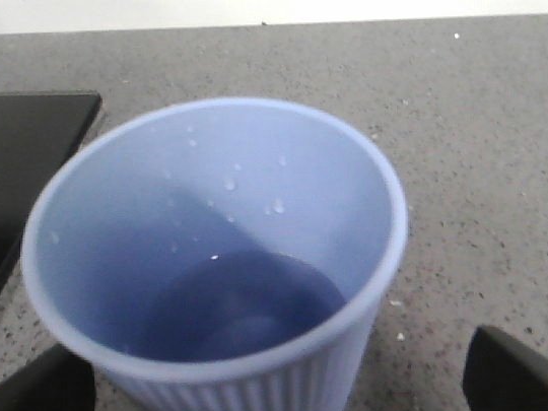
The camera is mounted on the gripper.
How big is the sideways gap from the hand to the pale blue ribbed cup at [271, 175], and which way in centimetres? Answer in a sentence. Measured sideways from the fingers, the position of the pale blue ribbed cup is 0.3 centimeters to the left.
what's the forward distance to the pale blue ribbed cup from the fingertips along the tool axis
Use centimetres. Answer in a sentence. The approach depth from the fingertips to the pale blue ribbed cup is about 4.9 centimeters.
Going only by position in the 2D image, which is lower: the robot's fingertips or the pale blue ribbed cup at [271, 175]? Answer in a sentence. In the 2D image, the robot's fingertips appear lower than the pale blue ribbed cup at [271, 175].
